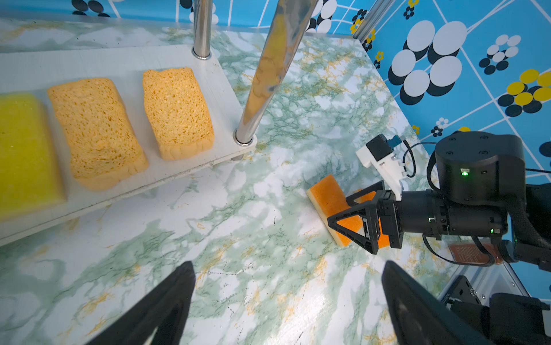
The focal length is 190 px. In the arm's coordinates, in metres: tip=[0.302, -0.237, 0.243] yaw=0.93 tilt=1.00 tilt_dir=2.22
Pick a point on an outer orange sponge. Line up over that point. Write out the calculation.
Outer orange sponge: at (326, 194)
Going straight down, the gripper lands at: (224, 268)
Offset right in the image ≈ 0.171 m
Offset up in the image ≈ 0.117 m
Image right, in the arm's axes = (cos(yaw), sin(yaw)) = (cos(0.93), sin(0.93)) = (0.598, 0.802)
Image up, in the arm's axes = (-sin(yaw), cos(yaw)) = (-0.802, 0.598)
Move = offset right · image right + offset up · image up = 0.171 · (0.598, 0.802) + 0.117 · (-0.802, 0.598) = (0.008, 0.207) m
Target = tip + move = (0.302, -0.237) + (0.008, 0.207) = (0.310, -0.030) m
Distance to move = √(0.008² + 0.207²) = 0.207 m
Lined up to begin with (within 0.02 m)? 0.207 ≥ 0.02, so no
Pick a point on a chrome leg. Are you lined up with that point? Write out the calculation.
Chrome leg: at (293, 11)
Going straight down, the gripper lands at: (224, 268)
Offset right in the image ≈ -0.005 m, after correcting for the viewing angle (in raw pixels, the point is right of the landing spot)
Offset up in the image ≈ 0.159 m
Image right, in the arm's axes = (cos(yaw), sin(yaw)) = (cos(0.93), sin(0.93)) = (0.598, 0.802)
Image up, in the arm's axes = (-sin(yaw), cos(yaw)) = (-0.802, 0.598)
Move = offset right · image right + offset up · image up = -0.005 · (0.598, 0.802) + 0.159 · (-0.802, 0.598) = (-0.131, 0.091) m
Target = tip + move = (0.302, -0.237) + (-0.131, 0.091) = (0.171, -0.146) m
Distance to move = √((-0.131)² + 0.091²) = 0.160 m
Lined up (within 0.02 m)? 0.160 ≥ 0.02, so no
